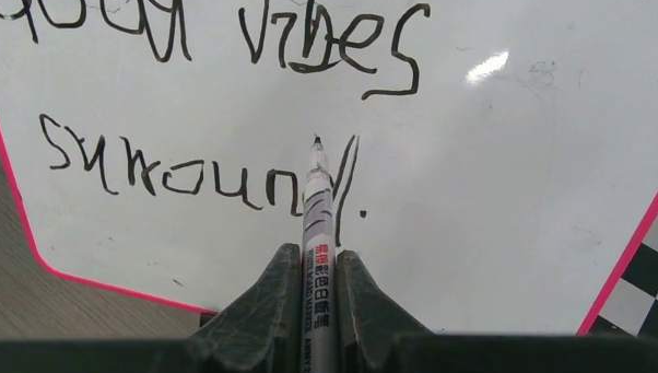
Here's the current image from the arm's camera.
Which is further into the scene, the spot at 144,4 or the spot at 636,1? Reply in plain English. Comparing the spot at 144,4 with the spot at 636,1, the object at greater depth is the spot at 144,4.
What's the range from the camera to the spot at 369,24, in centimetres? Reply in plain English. The camera is separated from the spot at 369,24 by 23.8 centimetres.
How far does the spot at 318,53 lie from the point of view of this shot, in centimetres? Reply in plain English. The estimated depth of the spot at 318,53 from the camera is 25.1 centimetres.
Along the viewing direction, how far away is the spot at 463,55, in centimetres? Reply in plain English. The distance between the lens and the spot at 463,55 is 23.6 centimetres.
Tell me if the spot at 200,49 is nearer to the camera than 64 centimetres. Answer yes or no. yes
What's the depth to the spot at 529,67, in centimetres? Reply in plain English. The range from the camera to the spot at 529,67 is 23.2 centimetres.
